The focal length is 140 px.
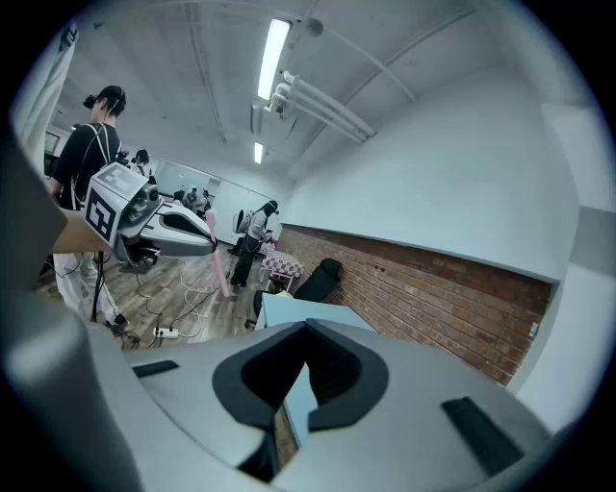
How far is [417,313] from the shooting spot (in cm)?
71.1

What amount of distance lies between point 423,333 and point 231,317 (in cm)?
180.3

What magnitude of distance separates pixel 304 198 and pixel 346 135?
1.496 meters

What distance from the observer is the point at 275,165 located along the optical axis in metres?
4.295

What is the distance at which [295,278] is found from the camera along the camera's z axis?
2.398 m

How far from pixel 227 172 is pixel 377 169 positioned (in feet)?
14.613

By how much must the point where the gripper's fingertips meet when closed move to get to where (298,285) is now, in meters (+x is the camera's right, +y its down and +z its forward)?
(-0.150, 0.603, 2.115)

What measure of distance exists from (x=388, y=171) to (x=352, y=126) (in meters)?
0.871

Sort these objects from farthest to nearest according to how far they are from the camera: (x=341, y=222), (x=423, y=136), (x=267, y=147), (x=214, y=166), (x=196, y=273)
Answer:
(x=214, y=166), (x=267, y=147), (x=196, y=273), (x=341, y=222), (x=423, y=136)

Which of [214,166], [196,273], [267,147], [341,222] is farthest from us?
[214,166]

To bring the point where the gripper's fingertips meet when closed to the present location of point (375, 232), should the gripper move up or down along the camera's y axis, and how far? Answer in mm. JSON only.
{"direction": "up", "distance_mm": 150}

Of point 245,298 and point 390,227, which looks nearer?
point 390,227

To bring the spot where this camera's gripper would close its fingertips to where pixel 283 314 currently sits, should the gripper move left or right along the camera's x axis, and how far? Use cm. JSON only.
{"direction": "left", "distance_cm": 13.7}

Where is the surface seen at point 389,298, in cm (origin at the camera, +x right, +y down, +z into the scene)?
(57.8, 38.9, 92.6)

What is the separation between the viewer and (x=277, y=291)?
5.314ft

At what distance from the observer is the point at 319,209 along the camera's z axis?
2226mm

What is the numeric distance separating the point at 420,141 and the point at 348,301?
150.9 cm

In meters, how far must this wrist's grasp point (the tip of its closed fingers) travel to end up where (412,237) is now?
0.941

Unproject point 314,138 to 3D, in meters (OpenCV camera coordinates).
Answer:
(0.102, -1.979, 2.356)

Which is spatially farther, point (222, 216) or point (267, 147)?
point (222, 216)

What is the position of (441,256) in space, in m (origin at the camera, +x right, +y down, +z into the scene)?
(0.796, 0.071, 0.689)

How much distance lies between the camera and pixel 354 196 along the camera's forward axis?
1.480 m

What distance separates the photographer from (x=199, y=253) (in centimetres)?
18.4

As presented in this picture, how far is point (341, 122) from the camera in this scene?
1.409 metres

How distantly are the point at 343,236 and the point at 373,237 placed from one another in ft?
1.889

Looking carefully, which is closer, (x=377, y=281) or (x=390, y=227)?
(x=390, y=227)

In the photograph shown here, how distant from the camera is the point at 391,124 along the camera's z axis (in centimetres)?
119.6
